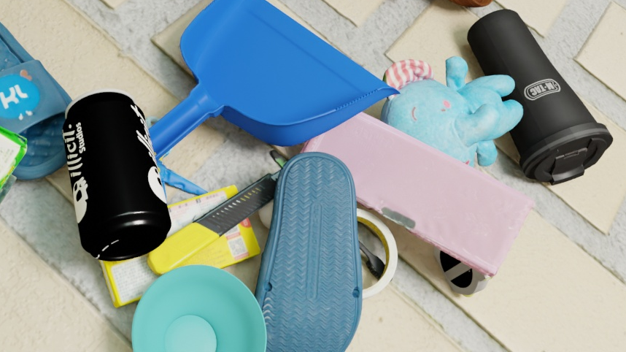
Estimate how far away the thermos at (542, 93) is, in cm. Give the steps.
Opposite edges: (470, 28), (583, 174)
True size parallel to the image plane ≈ 23.3 cm
Size in pixels = √((583 - 470)² + (174 - 28)²) = 185 px
Focal length ≈ 670 px
Distance = focal length · true size / size in pixels = 670 · 23.3 / 185 = 84.4 cm
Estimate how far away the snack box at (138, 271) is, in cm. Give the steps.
Opposite edges: (103, 276), (249, 221)
True size parallel to the image plane ≈ 15.3 cm
Size in pixels = √((249 - 103)² + (276 - 221)²) = 156 px
Distance = focal length · true size / size in pixels = 670 · 15.3 / 156 = 65.7 cm
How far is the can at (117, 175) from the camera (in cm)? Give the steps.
Opposite edges: (98, 91), (129, 259)
True size parallel to the image plane ≈ 15.8 cm
Size in pixels = √((129 - 98)² + (259 - 91)²) = 171 px
Distance = focal length · true size / size in pixels = 670 · 15.8 / 171 = 61.9 cm
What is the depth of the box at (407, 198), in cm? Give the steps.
Opposite edges: (315, 136), (512, 244)
True size parallel to the image plane ≈ 23.6 cm
Size in pixels = √((512 - 315)² + (244 - 136)²) = 225 px
Distance = focal length · true size / size in pixels = 670 · 23.6 / 225 = 70.3 cm
